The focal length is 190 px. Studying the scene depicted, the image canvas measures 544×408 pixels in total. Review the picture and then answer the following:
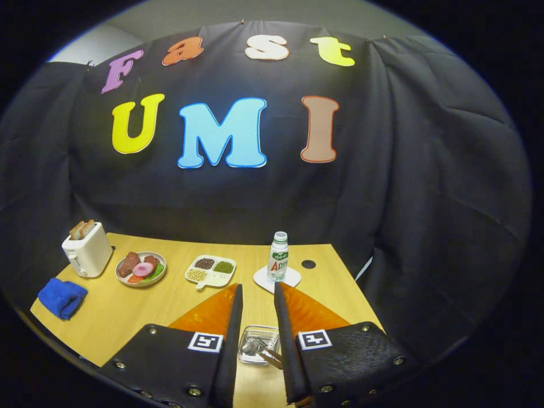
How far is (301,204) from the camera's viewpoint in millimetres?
720

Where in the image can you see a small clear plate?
(257, 344)

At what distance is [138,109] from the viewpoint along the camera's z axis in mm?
509

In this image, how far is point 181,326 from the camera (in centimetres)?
7.0

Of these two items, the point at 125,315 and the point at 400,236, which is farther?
the point at 400,236

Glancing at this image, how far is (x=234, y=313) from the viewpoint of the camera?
0.094 metres

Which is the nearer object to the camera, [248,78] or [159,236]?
[248,78]

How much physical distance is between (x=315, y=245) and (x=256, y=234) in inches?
10.40

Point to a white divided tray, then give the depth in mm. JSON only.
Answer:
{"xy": [211, 271], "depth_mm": 549}

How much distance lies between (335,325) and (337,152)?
0.696 m

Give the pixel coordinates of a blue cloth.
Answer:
(62,297)

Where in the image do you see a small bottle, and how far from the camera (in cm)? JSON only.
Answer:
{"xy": [278, 257], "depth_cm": 49.5}

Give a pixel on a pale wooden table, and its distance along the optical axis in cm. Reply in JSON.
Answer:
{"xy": [126, 319], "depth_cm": 26.9}

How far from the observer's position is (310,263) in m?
0.649

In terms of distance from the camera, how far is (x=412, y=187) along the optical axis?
1.847ft

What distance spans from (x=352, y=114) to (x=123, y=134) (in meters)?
0.942

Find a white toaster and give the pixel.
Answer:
(86, 249)

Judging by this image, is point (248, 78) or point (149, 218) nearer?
point (248, 78)

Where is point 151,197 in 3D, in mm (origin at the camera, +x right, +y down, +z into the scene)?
(-481, -33, 637)

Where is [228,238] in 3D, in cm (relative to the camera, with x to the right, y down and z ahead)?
(-17.5, 16.0, 73.1)

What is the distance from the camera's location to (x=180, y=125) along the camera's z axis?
1.861 feet

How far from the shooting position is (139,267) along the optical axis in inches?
18.09

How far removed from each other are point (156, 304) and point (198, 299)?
12.6 cm
